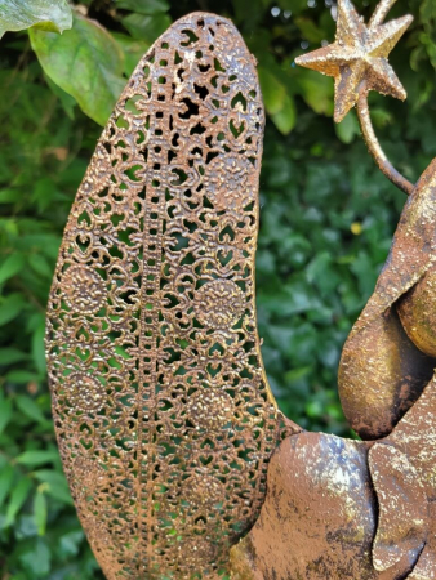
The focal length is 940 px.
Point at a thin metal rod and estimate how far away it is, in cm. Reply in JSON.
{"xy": [378, 147], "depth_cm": 44.2}
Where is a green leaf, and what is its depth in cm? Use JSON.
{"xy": [83, 65], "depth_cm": 51.5}
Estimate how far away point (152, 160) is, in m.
0.448
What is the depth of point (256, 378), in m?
0.461
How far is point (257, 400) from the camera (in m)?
0.463
